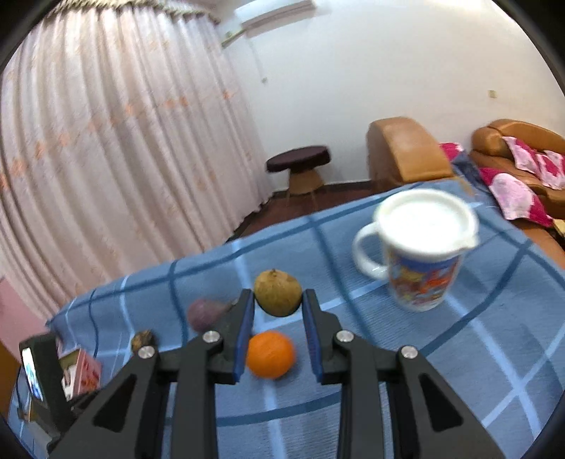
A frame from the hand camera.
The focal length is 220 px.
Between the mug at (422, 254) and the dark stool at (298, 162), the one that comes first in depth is the mug.
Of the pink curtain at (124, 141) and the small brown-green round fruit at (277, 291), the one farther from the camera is the pink curtain.
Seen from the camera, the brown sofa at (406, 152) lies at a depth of 83.6 centimeters.
